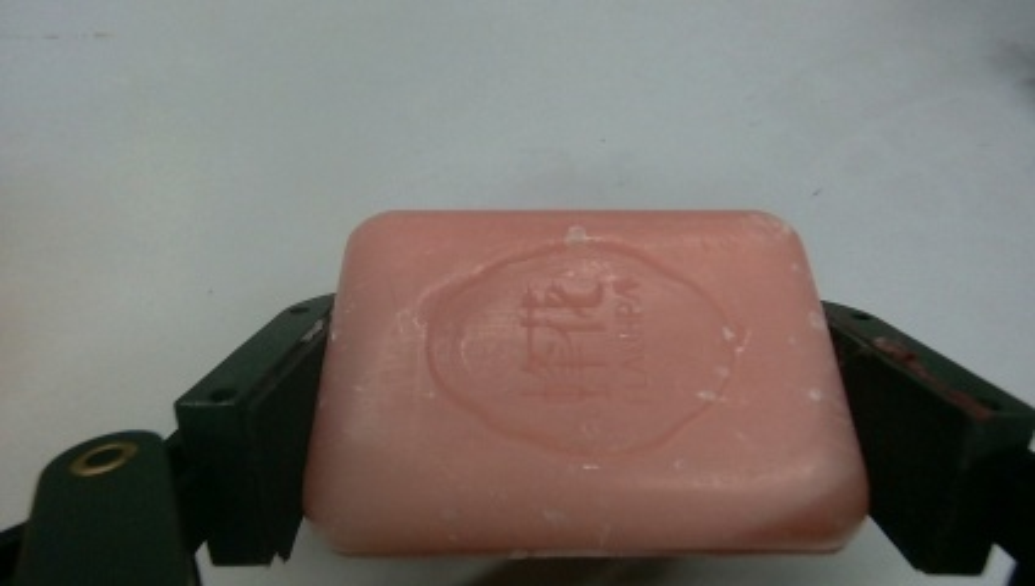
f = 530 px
Prompt: longest dimension the soap at <582, 389>
Don't guess: give "none" if it isn't shown.
Response: Around 6.8 cm, longest side.

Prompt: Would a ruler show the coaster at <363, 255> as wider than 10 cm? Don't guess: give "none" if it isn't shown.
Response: none

